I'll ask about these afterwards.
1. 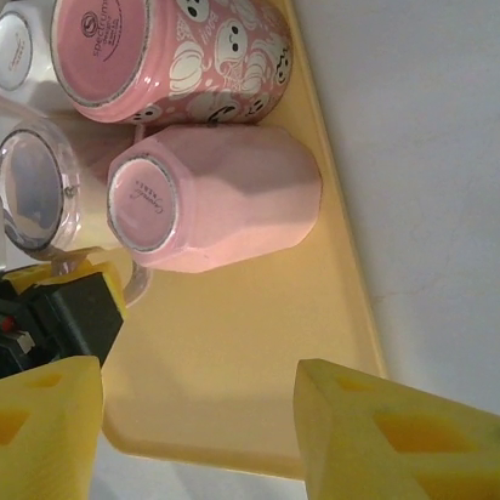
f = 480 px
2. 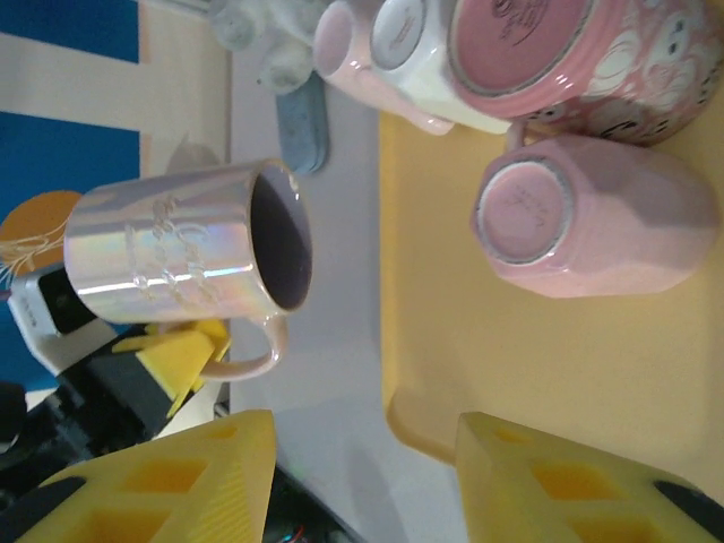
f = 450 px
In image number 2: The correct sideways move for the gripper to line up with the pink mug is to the right.
